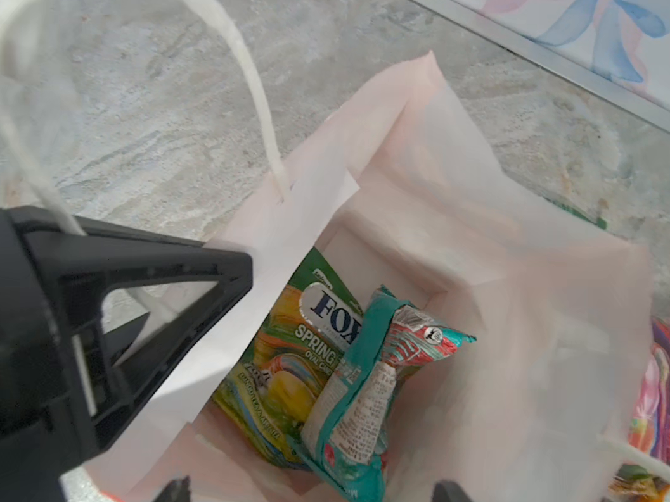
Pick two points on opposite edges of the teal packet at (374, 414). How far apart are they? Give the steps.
Real span ~ 11.8 cm
Edges: (335, 486), (430, 315)
Span in pixels = sqrt((430 - 335)**2 + (486 - 315)**2) = 196 px
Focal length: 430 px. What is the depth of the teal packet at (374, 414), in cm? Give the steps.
Depth = focal length * real span / span in pixels = 430 * 11.8 / 196 = 25.9 cm
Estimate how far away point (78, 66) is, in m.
0.464
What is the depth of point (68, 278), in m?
0.113
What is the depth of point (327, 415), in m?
0.311
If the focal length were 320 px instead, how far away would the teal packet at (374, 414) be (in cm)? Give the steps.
Depth = focal length * real span / span in pixels = 320 * 11.8 / 196 = 19.3 cm
